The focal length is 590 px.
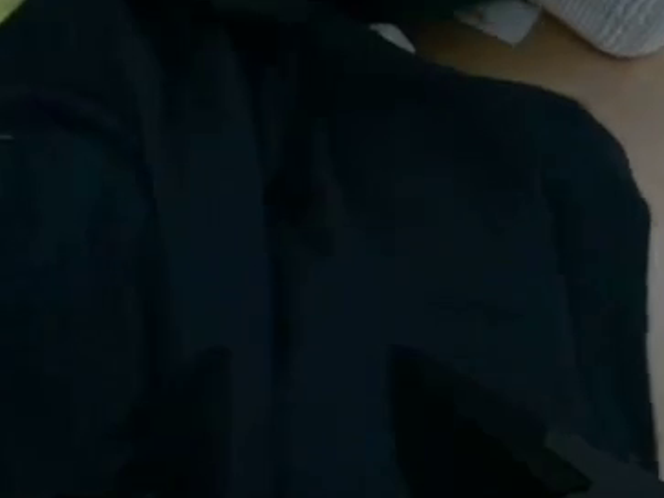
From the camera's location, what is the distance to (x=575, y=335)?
221 mm

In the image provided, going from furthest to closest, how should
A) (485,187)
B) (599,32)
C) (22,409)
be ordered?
(599,32) > (485,187) > (22,409)

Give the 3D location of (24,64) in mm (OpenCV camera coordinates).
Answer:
(-121, -72, 220)

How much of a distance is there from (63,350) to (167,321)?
0.030 metres

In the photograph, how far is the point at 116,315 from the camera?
0.522 feet

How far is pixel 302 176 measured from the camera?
223 mm

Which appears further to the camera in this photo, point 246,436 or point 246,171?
point 246,171

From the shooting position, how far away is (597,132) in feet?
0.731

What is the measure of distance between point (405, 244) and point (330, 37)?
0.101 meters

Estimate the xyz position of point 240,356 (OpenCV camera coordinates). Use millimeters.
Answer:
(-27, 31, 170)

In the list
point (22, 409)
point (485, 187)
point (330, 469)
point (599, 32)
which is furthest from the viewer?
point (599, 32)

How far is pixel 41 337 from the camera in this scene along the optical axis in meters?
0.144

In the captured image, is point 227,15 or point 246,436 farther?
point 227,15

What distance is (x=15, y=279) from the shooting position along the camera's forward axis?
142mm

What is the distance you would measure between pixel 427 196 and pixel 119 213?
4.16 inches

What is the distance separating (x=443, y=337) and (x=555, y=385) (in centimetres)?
4.6

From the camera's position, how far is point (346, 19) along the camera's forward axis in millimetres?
255

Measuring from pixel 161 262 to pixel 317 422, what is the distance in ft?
0.216

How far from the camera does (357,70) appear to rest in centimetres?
24.2

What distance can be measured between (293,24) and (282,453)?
7.00 inches

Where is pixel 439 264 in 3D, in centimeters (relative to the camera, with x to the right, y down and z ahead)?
(3.5, 0.5, 20.6)

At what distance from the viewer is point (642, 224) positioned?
22.7 cm

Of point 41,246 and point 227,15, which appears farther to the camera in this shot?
point 227,15
